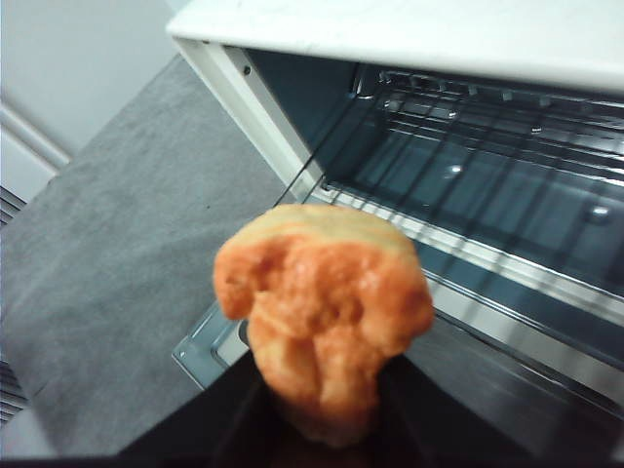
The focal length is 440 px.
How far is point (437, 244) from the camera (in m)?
0.288
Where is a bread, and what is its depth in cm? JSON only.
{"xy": [321, 313], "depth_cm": 8.3}
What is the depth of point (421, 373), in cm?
9.2
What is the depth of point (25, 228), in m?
0.630
